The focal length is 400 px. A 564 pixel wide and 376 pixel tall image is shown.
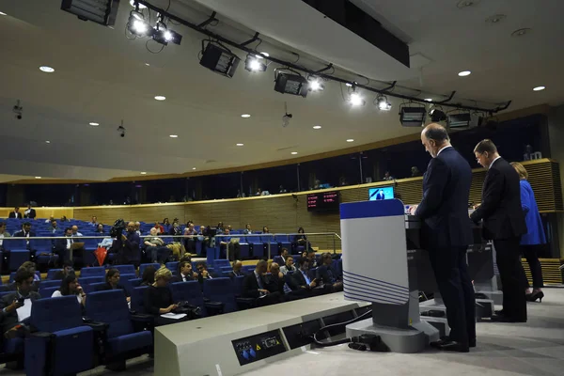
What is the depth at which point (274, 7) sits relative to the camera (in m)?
3.75

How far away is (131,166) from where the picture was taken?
521 inches

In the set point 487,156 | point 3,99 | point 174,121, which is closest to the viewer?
point 487,156

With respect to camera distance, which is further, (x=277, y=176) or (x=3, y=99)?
(x=277, y=176)

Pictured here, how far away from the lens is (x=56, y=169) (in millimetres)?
13109

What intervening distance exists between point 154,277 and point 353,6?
405 centimetres

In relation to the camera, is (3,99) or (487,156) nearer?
(487,156)

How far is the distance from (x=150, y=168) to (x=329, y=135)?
6349 mm

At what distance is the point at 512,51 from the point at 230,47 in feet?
13.9

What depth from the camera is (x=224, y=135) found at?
1081 cm

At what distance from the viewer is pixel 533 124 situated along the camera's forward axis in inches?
383

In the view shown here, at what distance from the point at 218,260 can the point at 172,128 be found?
3715 mm

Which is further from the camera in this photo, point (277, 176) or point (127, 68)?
point (277, 176)

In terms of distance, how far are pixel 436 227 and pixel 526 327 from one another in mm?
1223

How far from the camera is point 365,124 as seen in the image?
33.3ft

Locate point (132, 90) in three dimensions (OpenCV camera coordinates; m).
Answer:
(-2.70, -1.75, 7.18)

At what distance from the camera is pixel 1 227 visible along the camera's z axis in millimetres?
8711

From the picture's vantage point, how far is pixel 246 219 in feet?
53.5

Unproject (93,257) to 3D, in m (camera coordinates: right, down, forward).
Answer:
(-3.98, 1.46, 8.41)

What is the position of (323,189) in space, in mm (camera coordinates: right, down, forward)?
(1489, 50, 14172)

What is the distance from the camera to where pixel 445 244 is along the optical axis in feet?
7.60

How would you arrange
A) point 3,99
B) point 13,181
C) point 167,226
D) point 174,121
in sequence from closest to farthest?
1. point 3,99
2. point 174,121
3. point 167,226
4. point 13,181

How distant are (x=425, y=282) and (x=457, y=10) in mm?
3560
